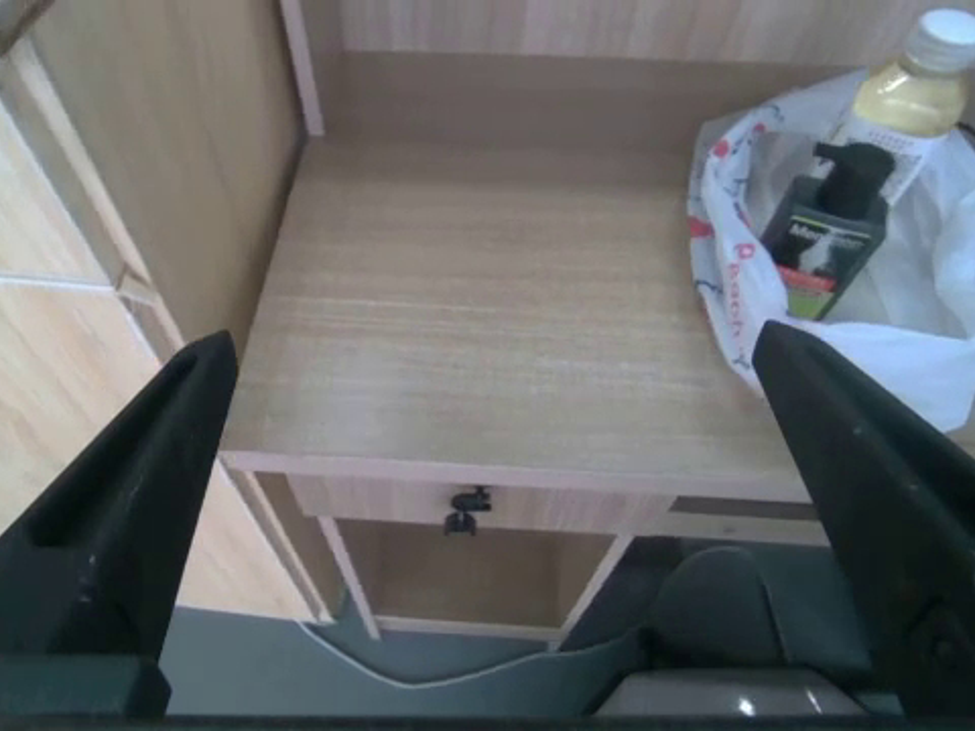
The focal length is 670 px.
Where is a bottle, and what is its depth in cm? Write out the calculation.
Pixel: (825, 232)
Edges: (785, 197), (869, 253)
Span in the image = √((869 - 785)² + (253 - 197)²) = 101 px
True span ≈ 6.6 cm
Distance from the camera = focal length × true span / span in the image = 670 × 6.6 / 101 = 43.8 cm
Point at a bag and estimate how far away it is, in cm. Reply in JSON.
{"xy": [933, 348], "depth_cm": 37.8}
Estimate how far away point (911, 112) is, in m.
0.429
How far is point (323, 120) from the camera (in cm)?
61.8
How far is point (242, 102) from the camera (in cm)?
50.0
